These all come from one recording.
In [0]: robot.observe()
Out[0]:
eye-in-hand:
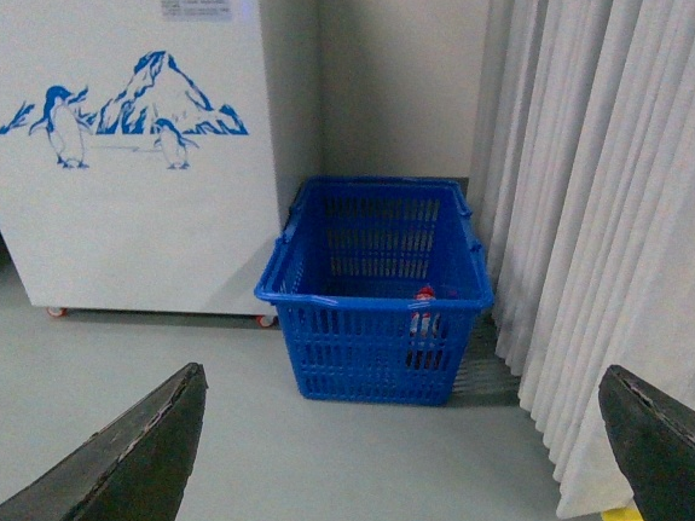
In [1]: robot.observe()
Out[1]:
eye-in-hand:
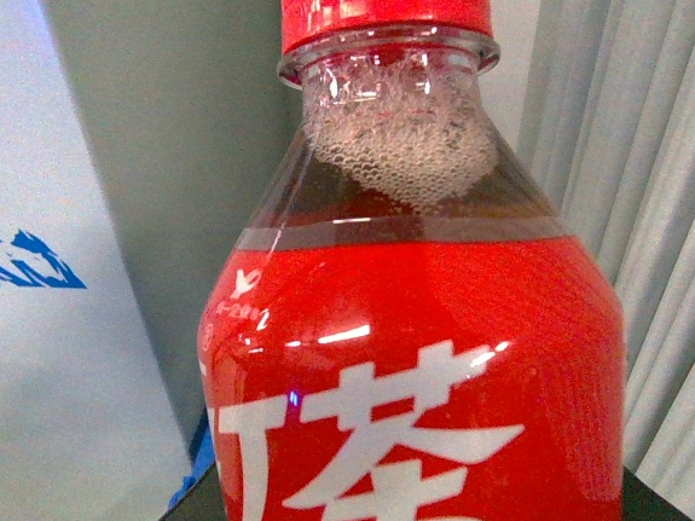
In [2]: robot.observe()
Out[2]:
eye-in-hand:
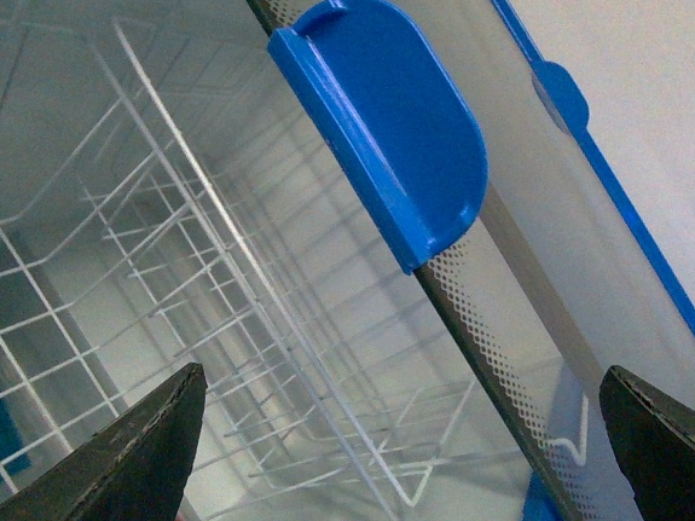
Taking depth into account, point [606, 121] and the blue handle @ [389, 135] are 0.420 m apart.
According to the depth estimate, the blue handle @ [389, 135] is 0.151 m from the camera.
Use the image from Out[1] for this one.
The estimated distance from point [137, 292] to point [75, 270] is 0.043 m.
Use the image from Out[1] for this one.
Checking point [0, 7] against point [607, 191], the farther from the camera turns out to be point [607, 191].
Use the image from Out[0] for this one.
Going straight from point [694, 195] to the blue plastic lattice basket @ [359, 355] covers 0.490 m.
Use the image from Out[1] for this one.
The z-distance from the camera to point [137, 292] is 0.357 m.
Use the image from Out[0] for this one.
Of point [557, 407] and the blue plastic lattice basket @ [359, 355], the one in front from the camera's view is point [557, 407].
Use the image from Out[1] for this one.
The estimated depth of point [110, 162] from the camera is 0.307 m.
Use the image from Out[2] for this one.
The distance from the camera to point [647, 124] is 0.460 m.
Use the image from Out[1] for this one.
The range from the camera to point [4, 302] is 0.363 m.
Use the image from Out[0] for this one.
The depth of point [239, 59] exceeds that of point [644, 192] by 0.251 m.
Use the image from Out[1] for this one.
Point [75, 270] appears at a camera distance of 0.343 m.
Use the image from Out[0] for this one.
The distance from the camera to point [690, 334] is 0.421 m.
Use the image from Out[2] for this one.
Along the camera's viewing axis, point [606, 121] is 0.476 m out.
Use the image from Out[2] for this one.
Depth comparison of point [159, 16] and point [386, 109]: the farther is point [159, 16].
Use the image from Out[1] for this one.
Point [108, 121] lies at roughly 0.298 m from the camera.
